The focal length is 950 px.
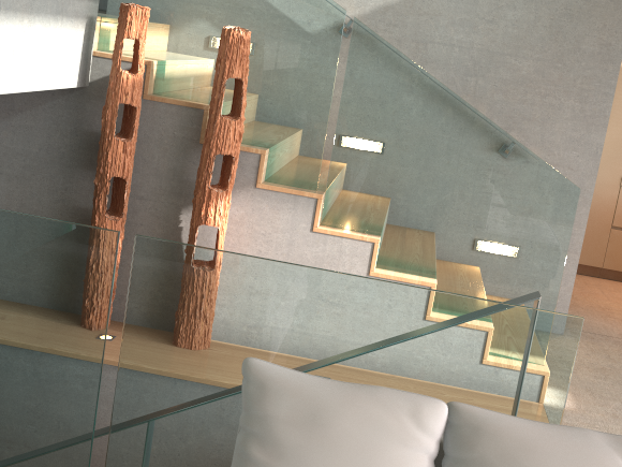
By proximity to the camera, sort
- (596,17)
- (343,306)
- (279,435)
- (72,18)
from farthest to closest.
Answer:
(596,17) → (72,18) → (343,306) → (279,435)

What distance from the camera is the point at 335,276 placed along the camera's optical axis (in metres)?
2.77

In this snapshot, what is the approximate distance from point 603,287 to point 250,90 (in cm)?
424

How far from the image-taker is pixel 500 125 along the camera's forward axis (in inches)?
237

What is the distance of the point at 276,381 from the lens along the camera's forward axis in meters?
2.18

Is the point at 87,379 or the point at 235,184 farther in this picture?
the point at 235,184

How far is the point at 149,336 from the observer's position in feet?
9.44

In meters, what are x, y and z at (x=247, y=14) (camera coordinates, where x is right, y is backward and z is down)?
(-0.32, -4.76, -1.11)

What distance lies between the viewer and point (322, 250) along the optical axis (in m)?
4.85

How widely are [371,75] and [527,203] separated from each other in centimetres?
102

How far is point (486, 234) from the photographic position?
4.82 metres

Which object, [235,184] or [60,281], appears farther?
[235,184]

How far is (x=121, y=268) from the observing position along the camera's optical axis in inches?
197

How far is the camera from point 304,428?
2.14m

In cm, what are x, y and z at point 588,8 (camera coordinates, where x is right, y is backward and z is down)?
(172, -581, -140)

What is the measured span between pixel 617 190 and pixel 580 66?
240 centimetres

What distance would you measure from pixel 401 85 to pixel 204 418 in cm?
238

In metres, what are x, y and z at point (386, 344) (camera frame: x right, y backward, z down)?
(0.22, -2.79, 0.32)

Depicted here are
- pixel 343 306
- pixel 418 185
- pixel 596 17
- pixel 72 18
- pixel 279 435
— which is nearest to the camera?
pixel 279 435

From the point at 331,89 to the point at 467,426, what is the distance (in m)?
2.87

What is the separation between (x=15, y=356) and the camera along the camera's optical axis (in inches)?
116

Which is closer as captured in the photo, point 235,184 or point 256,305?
point 256,305

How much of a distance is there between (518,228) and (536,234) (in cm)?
10
